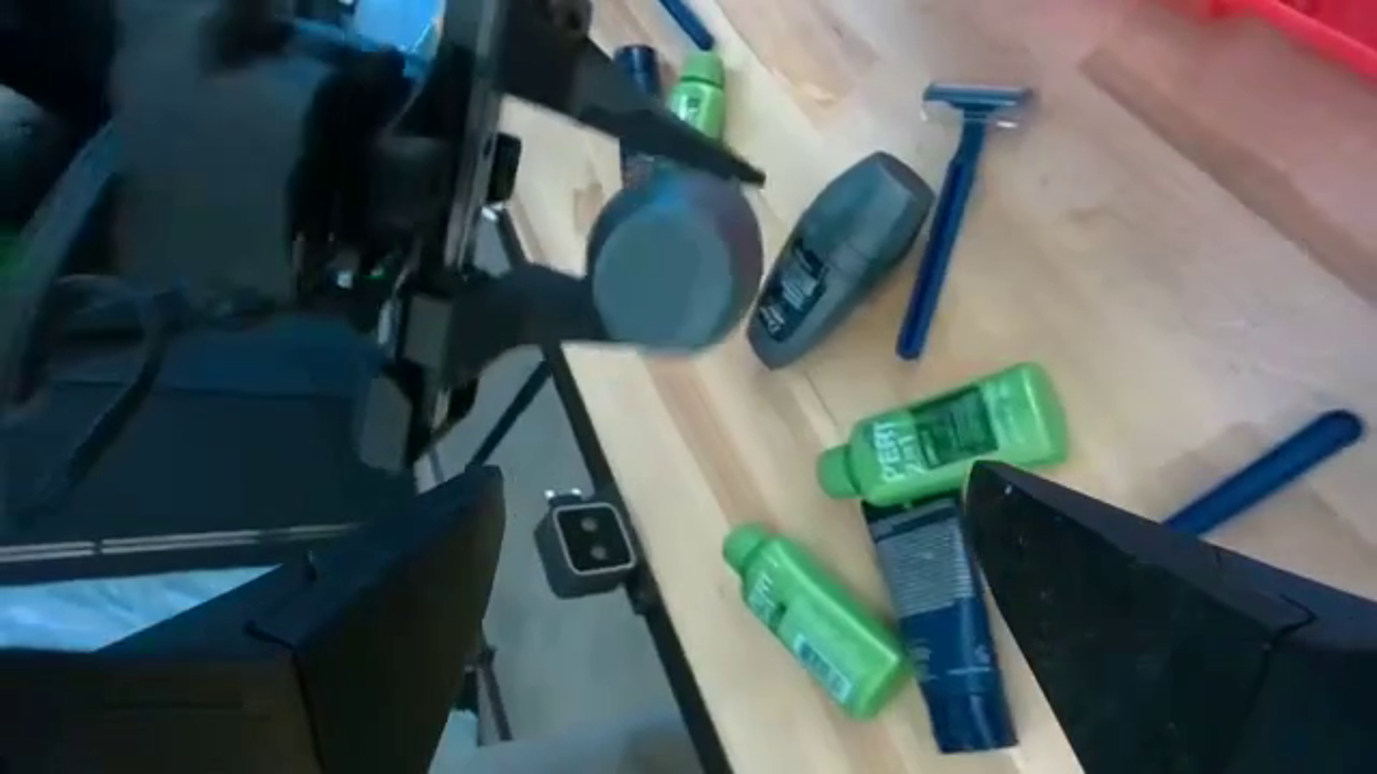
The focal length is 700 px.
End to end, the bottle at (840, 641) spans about 10cm.
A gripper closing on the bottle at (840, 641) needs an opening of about 3cm.
